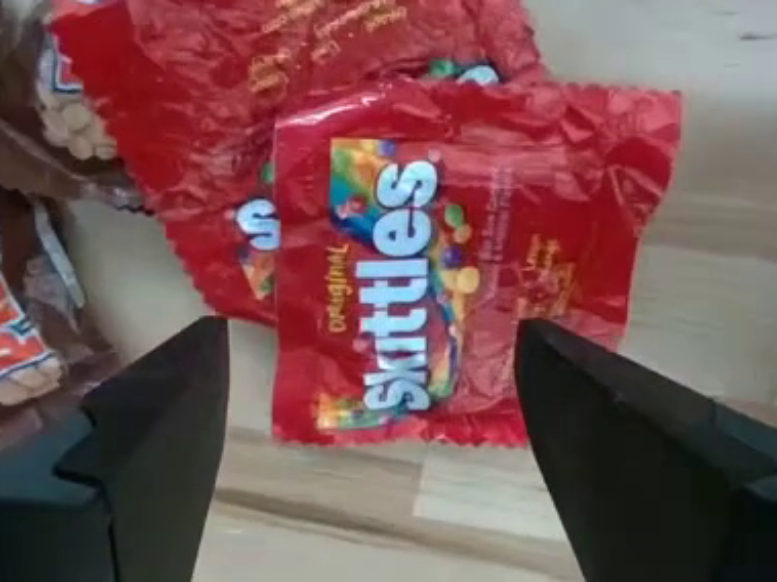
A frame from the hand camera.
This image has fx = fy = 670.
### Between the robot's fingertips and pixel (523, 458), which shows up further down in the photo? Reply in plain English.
In the photo, pixel (523, 458) appears further down.

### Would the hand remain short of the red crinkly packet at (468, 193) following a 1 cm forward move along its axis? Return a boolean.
True

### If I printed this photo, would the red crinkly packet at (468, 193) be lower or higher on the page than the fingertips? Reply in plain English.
In the photo, the red crinkly packet at (468, 193) appears higher than the fingertips.

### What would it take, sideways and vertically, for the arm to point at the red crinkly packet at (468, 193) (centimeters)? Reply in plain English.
1.6 cm right and 2.0 cm up in the end effector's frame.

